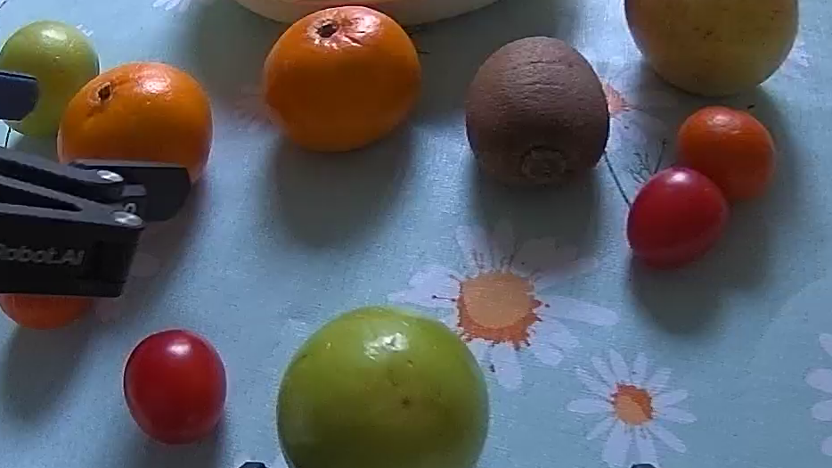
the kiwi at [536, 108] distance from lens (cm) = 20.5
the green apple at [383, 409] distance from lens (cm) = 14.6
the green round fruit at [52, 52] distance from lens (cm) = 23.3
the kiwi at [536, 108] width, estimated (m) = 0.048
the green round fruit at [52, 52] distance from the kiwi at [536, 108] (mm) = 205
